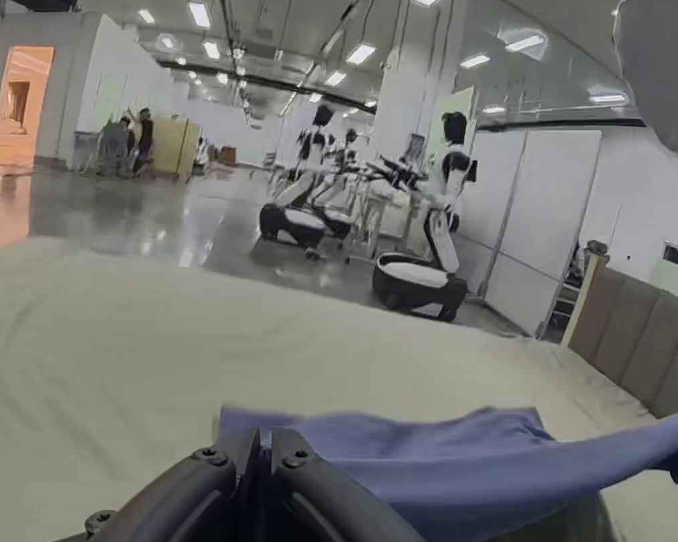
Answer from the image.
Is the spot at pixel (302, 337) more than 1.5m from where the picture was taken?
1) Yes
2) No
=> 2) No
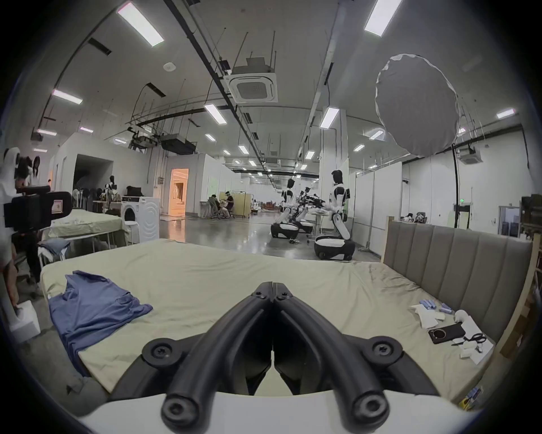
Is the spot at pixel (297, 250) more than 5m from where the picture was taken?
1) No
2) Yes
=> 1) No
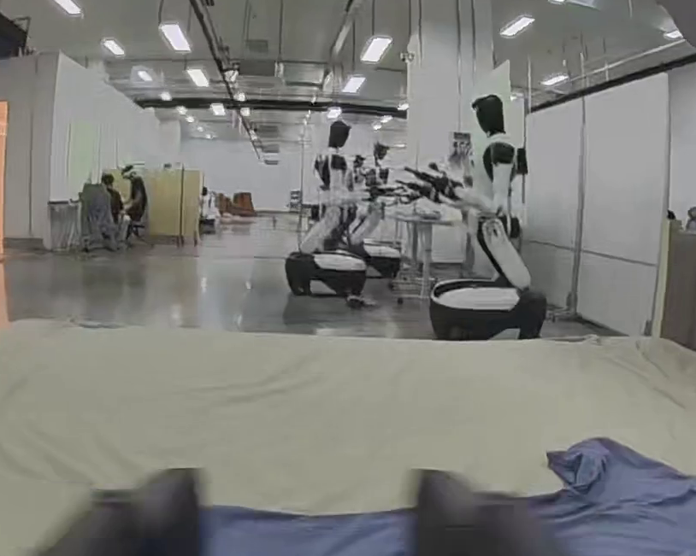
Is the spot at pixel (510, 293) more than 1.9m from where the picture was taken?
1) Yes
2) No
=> 1) Yes
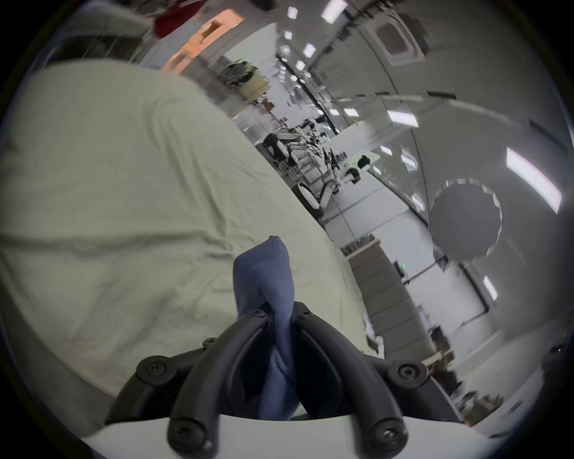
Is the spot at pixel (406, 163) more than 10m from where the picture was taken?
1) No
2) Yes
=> 1) No
